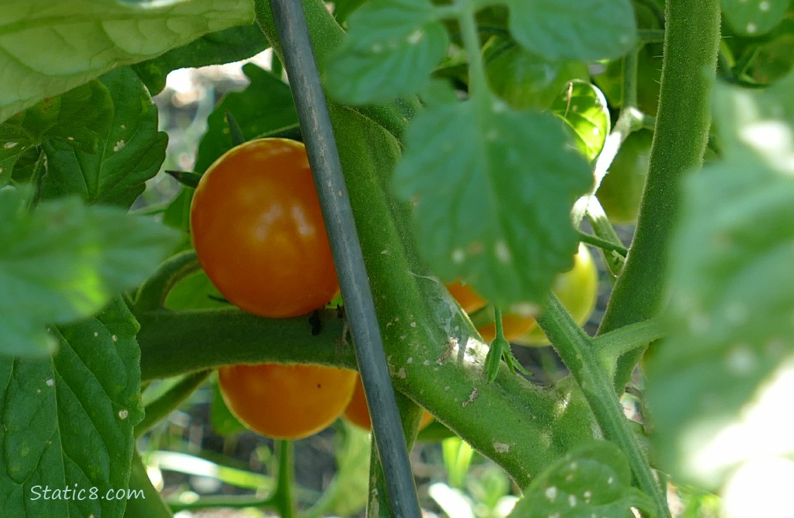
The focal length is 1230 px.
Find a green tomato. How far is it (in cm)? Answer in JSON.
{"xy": [529, 77], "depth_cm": 24.7}
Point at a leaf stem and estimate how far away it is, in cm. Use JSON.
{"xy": [170, 400], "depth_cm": 24.9}
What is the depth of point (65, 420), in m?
0.197
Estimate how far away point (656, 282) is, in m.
0.207
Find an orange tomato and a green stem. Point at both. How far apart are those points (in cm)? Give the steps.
Orange tomato: pixel (264, 231), depth ~ 21.5 cm
Green stem: pixel (236, 341), depth ~ 22.5 cm
Offset across the image ~ 2.1 cm
Depth offset = 22.5 - 21.5 = 1.0 cm
Distance = sqrt(offset across the image**2 + depth offset**2) = sqrt(2.1**2 + 1.0**2) = 2.3 cm
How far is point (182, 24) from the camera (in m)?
0.176
